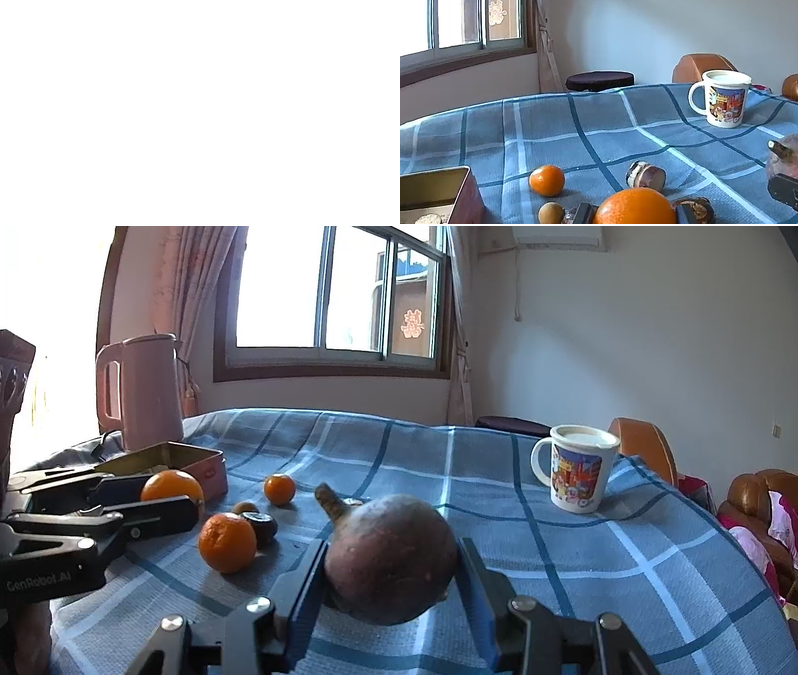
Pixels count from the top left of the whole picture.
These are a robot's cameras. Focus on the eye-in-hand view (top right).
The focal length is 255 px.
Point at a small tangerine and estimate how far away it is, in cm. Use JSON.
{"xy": [546, 180], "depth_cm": 25.8}
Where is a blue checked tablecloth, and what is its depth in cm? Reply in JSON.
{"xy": [734, 215], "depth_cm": 23.4}
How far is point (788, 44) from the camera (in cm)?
219.1
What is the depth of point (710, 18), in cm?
223.1
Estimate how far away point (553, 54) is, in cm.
236.0
